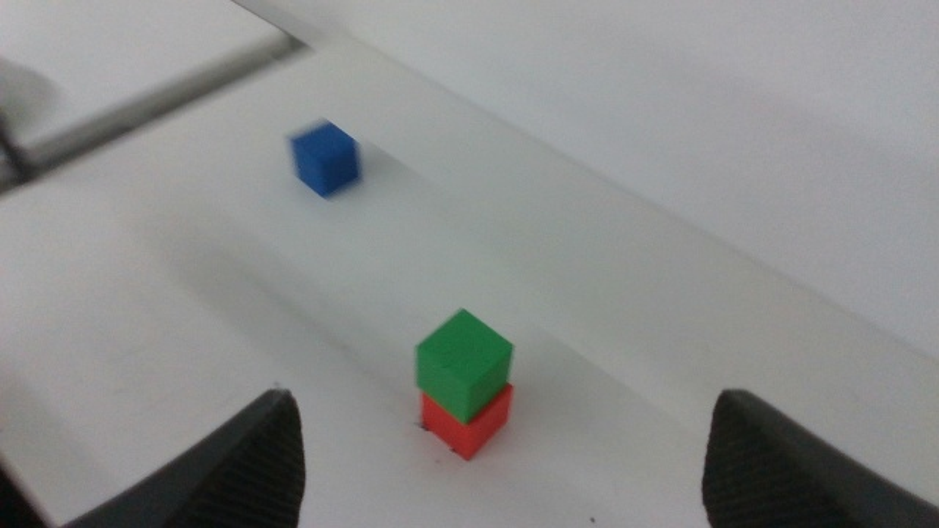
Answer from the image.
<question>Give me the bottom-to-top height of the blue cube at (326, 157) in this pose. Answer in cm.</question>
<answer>5.4cm</answer>
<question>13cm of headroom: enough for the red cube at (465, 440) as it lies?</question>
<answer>Yes</answer>
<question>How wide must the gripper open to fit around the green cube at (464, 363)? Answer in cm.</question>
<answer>6.4cm</answer>
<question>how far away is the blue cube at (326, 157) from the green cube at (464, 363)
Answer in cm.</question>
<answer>30.5cm</answer>
